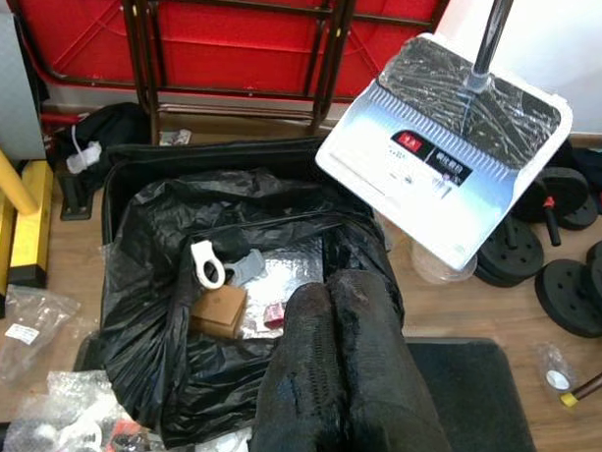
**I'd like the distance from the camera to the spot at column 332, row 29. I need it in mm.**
The range from the camera to the spot at column 332, row 29 is 797 millimetres.

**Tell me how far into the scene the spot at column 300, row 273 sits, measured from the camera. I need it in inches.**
The range from the camera to the spot at column 300, row 273 is 31.6 inches.

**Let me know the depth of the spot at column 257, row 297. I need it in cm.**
The distance between the lens and the spot at column 257, row 297 is 76.8 centimetres.

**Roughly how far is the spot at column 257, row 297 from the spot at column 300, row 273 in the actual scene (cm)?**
The Euclidean distance from the spot at column 257, row 297 to the spot at column 300, row 273 measures 9.7 centimetres.

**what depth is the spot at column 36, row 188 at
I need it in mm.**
The z-distance from the camera to the spot at column 36, row 188 is 921 millimetres.

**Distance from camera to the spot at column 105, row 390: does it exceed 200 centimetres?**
nope

